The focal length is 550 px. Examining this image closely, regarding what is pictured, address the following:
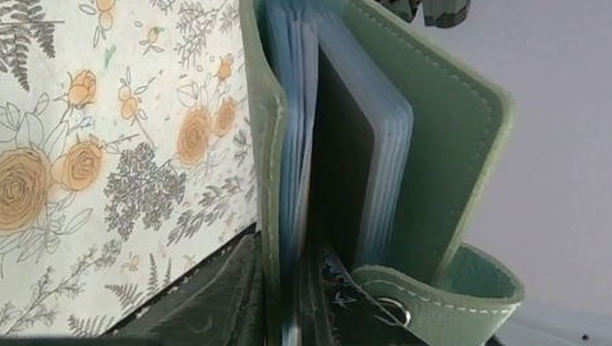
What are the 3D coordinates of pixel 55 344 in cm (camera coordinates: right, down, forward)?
(-1.5, 1.0, 3.2)

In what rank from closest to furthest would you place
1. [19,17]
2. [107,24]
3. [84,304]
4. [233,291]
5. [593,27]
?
[233,291] → [19,17] → [107,24] → [84,304] → [593,27]

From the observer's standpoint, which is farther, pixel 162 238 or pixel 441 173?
pixel 162 238

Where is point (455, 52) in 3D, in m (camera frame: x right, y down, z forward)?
(0.210, -0.169, 0.779)

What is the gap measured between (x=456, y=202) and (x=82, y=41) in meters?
0.200

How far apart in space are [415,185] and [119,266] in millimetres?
245

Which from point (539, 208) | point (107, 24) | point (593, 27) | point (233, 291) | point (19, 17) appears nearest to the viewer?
point (233, 291)

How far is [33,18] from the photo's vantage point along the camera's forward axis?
0.224 m

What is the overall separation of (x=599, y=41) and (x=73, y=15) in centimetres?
67.7

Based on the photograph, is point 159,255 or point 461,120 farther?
point 159,255

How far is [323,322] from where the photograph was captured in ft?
0.276

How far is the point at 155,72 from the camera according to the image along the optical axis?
0.312 meters

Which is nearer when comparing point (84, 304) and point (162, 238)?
point (84, 304)

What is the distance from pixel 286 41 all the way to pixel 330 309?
0.189 ft

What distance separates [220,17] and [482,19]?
0.503 meters

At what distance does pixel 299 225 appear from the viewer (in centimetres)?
11.2

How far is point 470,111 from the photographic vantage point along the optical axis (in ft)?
0.385

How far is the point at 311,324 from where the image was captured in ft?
0.278

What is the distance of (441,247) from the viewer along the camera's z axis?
0.423 feet

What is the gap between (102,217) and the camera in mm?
301

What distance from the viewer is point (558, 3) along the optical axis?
0.716m

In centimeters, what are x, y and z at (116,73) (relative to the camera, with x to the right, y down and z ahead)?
(-9.8, -5.1, 28.1)

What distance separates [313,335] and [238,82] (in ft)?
1.138
